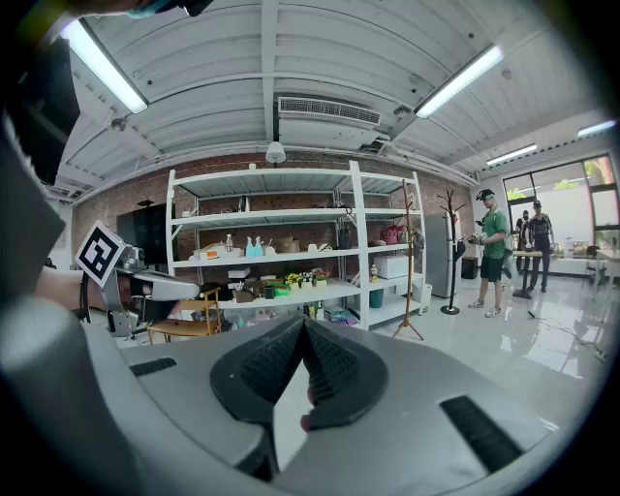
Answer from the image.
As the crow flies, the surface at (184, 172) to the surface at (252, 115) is four feet.
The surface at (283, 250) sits six feet from the camera.
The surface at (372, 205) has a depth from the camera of seven feet.
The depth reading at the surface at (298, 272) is seven feet.
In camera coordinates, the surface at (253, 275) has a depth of six feet.
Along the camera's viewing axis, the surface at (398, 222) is seven feet out.
